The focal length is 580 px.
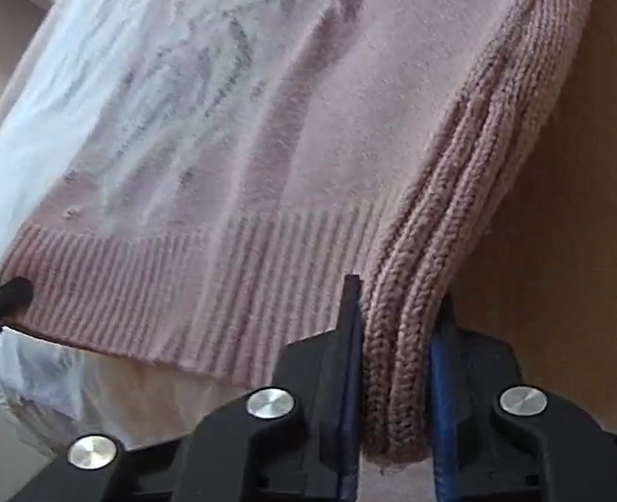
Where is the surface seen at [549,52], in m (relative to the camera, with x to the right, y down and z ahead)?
(0.058, -0.047, 0.126)

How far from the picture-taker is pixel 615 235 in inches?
5.34

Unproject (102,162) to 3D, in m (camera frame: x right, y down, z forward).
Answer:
(-0.162, -0.063, 0.431)

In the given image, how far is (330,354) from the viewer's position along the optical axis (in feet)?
0.339

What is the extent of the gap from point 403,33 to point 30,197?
1.492 ft

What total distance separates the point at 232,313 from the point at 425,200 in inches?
5.86

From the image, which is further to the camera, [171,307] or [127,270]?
[127,270]

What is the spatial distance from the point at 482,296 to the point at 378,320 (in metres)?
0.065

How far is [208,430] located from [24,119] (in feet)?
2.404

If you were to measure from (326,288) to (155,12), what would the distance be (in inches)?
14.91

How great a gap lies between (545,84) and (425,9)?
0.352 feet

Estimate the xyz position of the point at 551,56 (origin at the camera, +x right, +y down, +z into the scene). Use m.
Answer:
(0.059, -0.046, 0.126)

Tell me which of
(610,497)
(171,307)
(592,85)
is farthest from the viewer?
(171,307)

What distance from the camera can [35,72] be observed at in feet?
2.571

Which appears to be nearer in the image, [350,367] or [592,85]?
[350,367]

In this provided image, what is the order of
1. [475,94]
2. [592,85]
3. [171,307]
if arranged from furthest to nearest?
[171,307] → [592,85] → [475,94]

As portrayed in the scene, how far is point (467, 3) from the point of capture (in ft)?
0.644

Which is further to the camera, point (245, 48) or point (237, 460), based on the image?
point (245, 48)

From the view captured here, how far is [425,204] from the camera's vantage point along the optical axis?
11.8 cm

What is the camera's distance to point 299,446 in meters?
0.083

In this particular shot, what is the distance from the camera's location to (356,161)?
0.220m

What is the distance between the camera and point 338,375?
9.7 centimetres

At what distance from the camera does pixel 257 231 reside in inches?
9.92
